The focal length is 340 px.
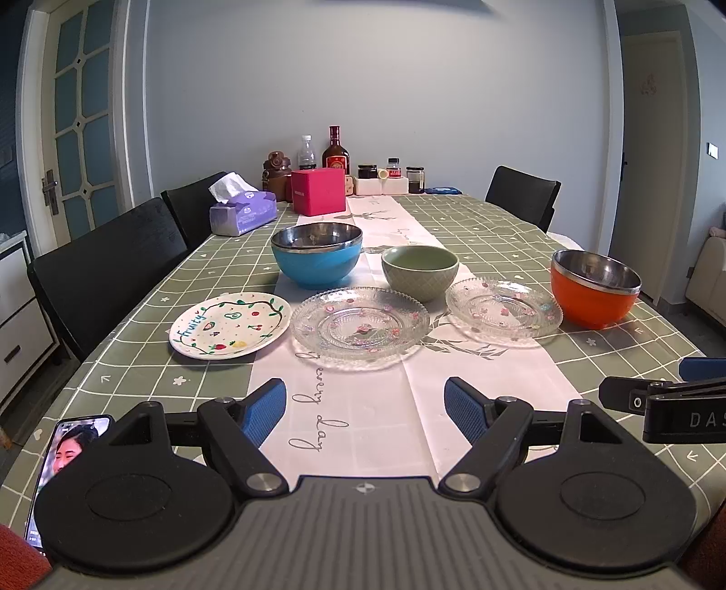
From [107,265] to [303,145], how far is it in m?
0.877

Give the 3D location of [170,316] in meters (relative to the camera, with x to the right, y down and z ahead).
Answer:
(-0.263, 0.018, 0.405)

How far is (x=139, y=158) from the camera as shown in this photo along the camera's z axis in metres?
1.085

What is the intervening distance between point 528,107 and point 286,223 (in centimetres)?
112.6

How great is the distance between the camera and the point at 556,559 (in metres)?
0.035

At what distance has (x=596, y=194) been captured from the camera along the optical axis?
131.9 cm

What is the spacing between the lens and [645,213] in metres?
1.945

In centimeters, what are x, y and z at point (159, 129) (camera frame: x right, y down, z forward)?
(-82.6, -70.3, 105.2)

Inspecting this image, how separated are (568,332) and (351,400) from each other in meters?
0.272

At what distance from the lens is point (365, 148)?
3.872ft

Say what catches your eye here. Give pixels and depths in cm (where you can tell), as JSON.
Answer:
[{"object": "phone", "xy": [68, 459]}, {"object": "pink box", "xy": [318, 191], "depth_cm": 86.6}, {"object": "orange bowl", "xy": [595, 287], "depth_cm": 31.3}, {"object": "white painted plate", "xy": [230, 323], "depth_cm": 37.7}, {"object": "blue bowl", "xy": [316, 261], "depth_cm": 42.4}, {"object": "green bowl", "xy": [420, 271]}]

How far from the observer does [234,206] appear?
0.721 metres

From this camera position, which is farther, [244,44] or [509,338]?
[244,44]

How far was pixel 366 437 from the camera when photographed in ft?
0.787

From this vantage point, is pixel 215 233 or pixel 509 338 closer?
pixel 509 338

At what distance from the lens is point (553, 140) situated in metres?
1.198

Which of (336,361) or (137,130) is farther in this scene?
(137,130)

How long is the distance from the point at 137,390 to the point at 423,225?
682 mm
